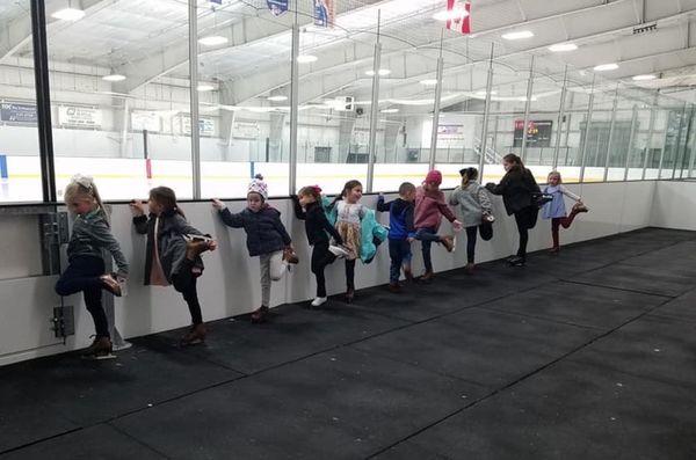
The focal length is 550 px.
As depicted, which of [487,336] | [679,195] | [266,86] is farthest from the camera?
[679,195]

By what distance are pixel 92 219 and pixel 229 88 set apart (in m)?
3.32

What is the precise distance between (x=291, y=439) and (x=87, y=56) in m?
4.83

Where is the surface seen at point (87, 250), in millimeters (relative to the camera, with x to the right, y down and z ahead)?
(-1813, 145, 3832)

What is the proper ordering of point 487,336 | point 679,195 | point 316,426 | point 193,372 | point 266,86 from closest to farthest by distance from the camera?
point 316,426 < point 193,372 < point 487,336 < point 266,86 < point 679,195

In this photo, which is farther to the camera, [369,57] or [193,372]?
[369,57]

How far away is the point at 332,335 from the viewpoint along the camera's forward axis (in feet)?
15.2

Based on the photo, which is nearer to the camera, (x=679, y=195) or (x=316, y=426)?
(x=316, y=426)

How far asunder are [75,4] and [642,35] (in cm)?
1795

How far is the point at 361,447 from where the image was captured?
284cm

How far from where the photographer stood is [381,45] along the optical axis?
6352 millimetres

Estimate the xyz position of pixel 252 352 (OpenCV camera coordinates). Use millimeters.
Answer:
(-725, 931, 4168)

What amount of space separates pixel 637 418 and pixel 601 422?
0.82 ft

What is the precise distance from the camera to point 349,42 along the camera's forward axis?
646 centimetres

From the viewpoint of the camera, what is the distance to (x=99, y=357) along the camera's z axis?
3930mm

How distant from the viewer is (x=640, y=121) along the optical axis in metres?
12.8

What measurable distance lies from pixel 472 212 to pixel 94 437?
220 inches

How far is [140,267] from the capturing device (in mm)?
4391

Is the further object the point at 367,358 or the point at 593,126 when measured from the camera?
the point at 593,126

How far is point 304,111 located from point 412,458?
443 cm

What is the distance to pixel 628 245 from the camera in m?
10.7

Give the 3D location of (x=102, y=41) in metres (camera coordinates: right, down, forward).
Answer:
(-3.49, -2.69, 7.83)

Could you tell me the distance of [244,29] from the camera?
5145 millimetres
